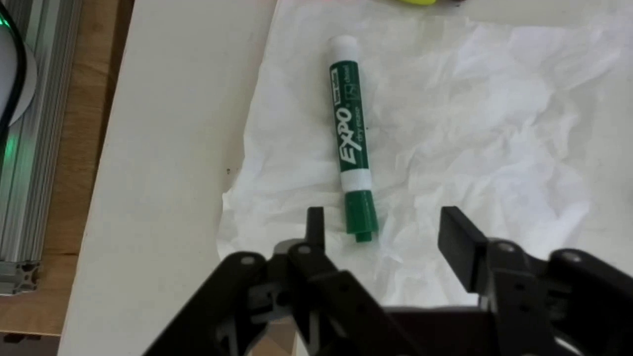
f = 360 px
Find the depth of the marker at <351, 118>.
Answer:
Around 0.198 meters
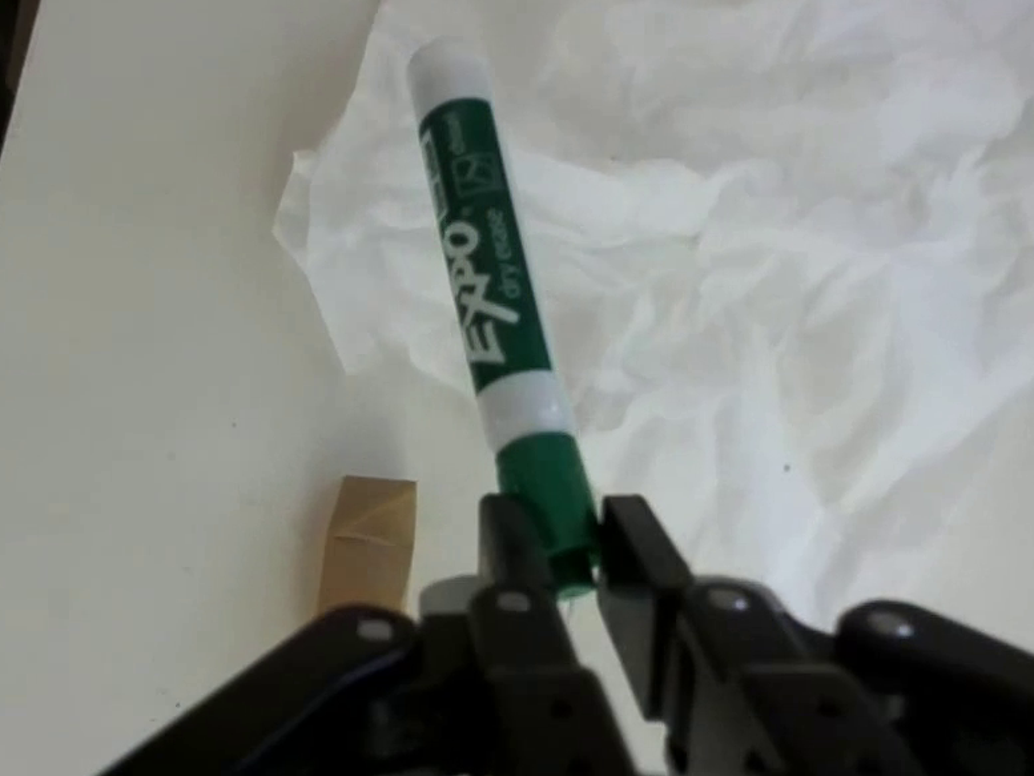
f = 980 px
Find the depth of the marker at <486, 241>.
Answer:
Around 0.192 meters
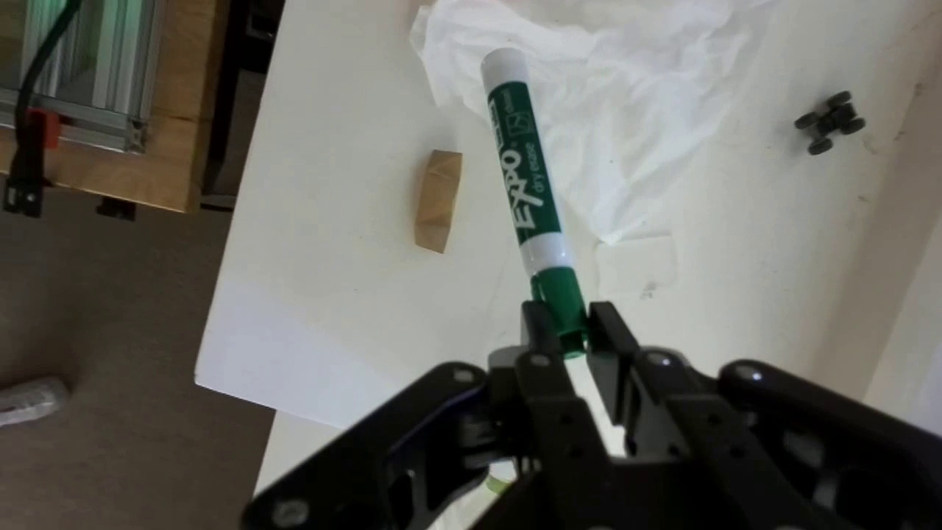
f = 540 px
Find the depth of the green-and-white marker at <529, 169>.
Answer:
Around 0.192 meters
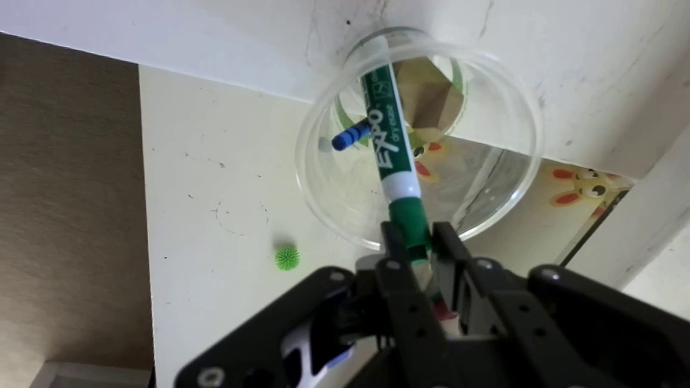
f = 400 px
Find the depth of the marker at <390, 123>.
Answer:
Around 0.189 meters
